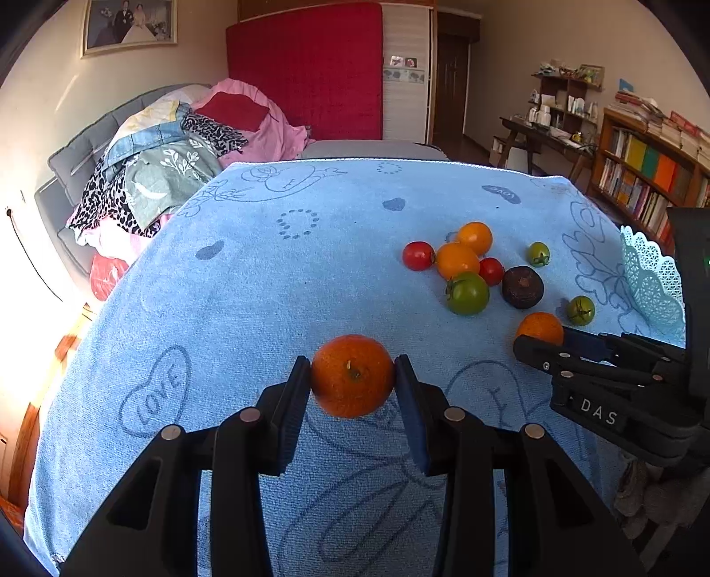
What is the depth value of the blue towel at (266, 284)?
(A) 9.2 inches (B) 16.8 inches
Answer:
(A)
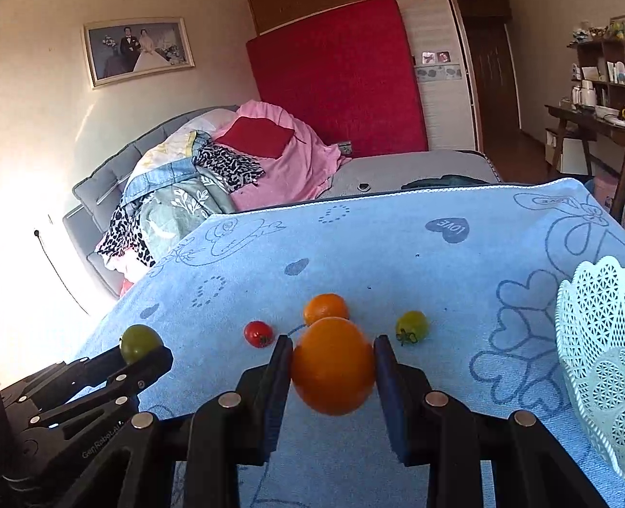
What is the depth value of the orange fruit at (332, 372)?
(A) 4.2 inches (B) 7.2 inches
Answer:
(A)
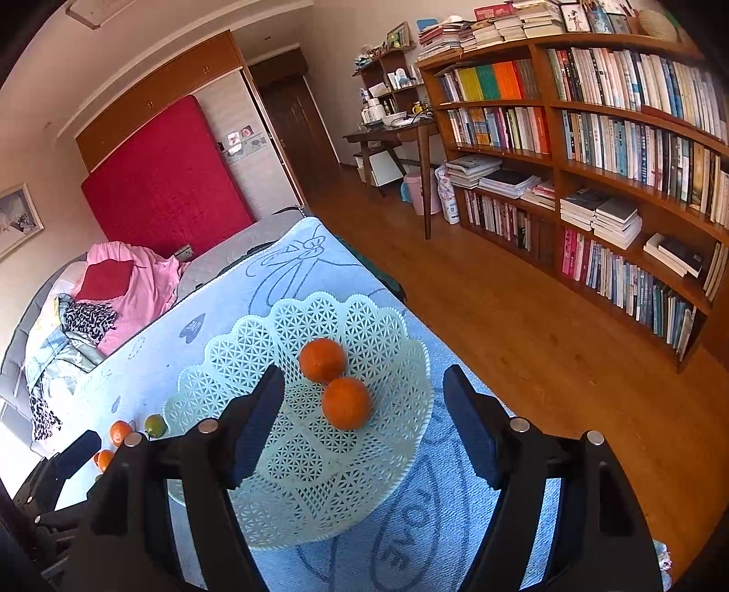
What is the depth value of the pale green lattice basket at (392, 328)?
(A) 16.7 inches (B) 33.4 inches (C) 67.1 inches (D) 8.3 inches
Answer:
(D)
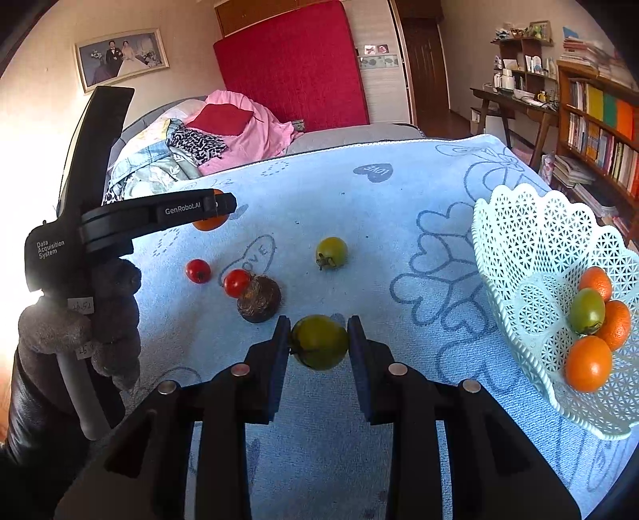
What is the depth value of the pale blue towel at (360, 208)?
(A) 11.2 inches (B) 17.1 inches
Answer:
(A)
